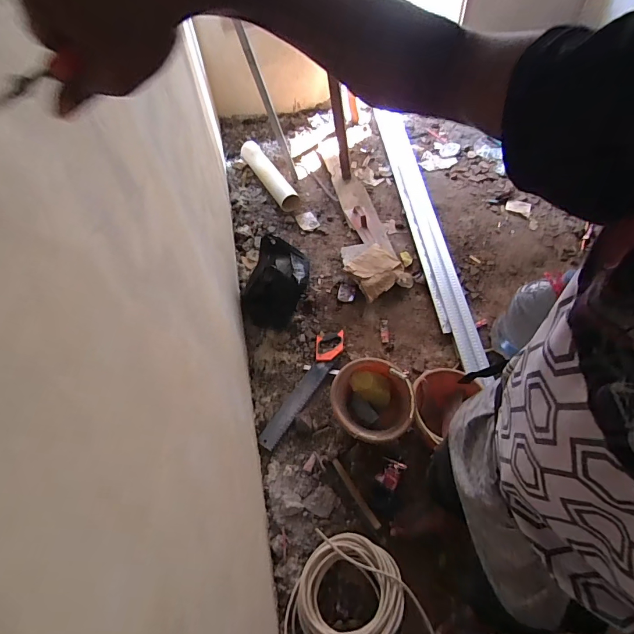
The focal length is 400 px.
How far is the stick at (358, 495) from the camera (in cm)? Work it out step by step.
Edge pixels: (332, 459), (379, 530)
Real size ≈ 29.2 cm
Apparent size = √((379 − 332)² + (530 − 459)²) = 85 px
Distance from the camera = focal length × real size ÷ apparent size = 400 × 29.2 ÷ 85 = 137.4 cm
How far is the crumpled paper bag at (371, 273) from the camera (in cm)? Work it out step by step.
Edge pixels: (342, 247), (380, 295)
Real size ≈ 29.3 cm
Apparent size = √((380 − 342)² + (295 − 247)²) = 61 px
Distance from the camera = focal length × real size ÷ apparent size = 400 × 29.3 ÷ 61 = 192.1 cm
